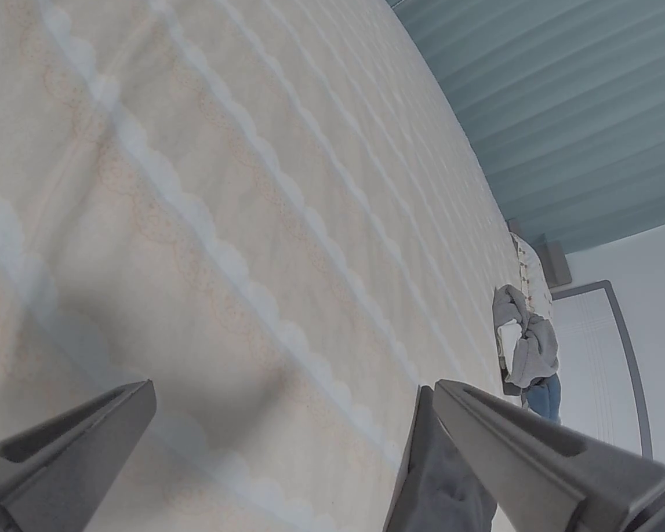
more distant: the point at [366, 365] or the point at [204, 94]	point at [366, 365]
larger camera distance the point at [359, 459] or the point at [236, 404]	point at [359, 459]
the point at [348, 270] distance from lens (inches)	9.0
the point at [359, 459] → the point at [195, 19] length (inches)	13.2
